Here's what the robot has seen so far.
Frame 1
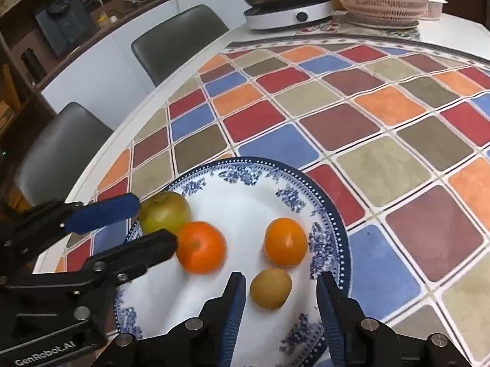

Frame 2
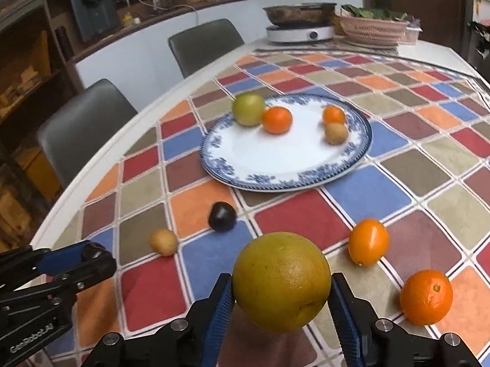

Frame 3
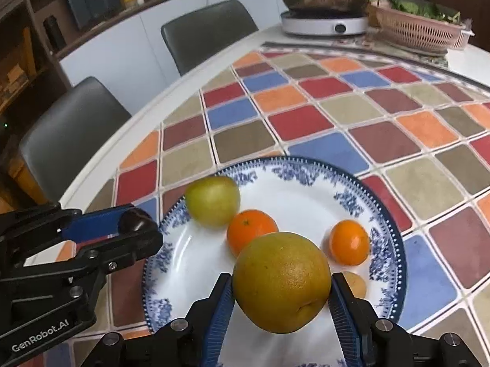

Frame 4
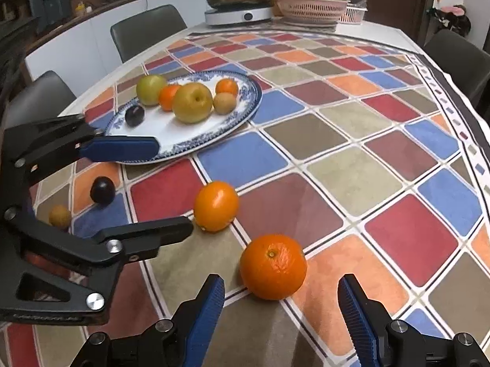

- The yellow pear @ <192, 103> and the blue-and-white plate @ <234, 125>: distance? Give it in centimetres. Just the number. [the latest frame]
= 5.6
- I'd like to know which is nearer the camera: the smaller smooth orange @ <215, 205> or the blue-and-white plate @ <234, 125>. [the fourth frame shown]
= smaller smooth orange
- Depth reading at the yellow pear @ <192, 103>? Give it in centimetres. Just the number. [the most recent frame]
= 22.7
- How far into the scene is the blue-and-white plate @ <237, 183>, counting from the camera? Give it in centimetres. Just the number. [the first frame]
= 22.2
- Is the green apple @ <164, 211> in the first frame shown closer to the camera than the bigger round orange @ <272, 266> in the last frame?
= No.
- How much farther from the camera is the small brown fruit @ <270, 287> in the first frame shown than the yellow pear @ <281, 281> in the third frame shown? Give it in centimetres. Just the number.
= 5.0
